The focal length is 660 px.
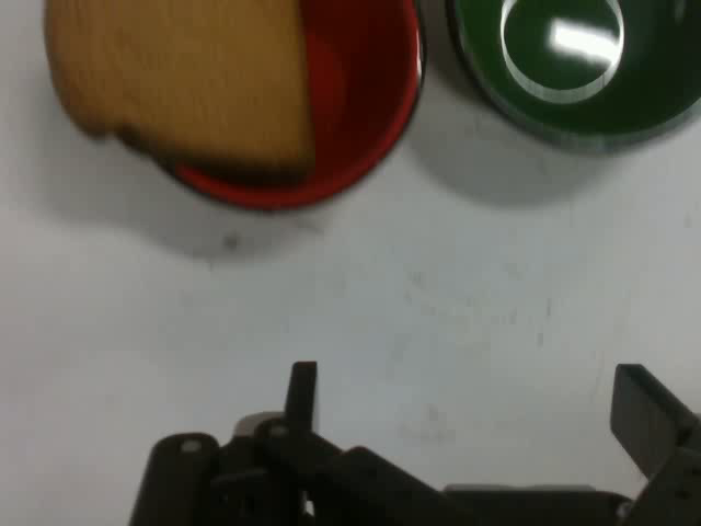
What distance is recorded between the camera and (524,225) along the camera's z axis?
365 millimetres

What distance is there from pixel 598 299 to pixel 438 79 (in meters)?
0.151

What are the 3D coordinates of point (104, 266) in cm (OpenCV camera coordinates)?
(-13.0, 0.2, 35.1)

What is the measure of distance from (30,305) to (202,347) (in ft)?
0.298

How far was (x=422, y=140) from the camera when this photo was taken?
1.165 ft

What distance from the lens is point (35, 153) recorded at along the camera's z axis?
342 mm

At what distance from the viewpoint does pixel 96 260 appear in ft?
1.148

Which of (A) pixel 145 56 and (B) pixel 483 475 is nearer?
(A) pixel 145 56

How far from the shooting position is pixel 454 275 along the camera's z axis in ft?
1.199

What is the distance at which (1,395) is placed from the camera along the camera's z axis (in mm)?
353

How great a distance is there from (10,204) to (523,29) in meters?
0.279

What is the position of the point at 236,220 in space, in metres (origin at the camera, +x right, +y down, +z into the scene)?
(-0.062, -0.022, 0.354)

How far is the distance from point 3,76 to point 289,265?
17.1 centimetres

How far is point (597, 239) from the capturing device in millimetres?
369

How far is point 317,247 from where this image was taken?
35.8 centimetres
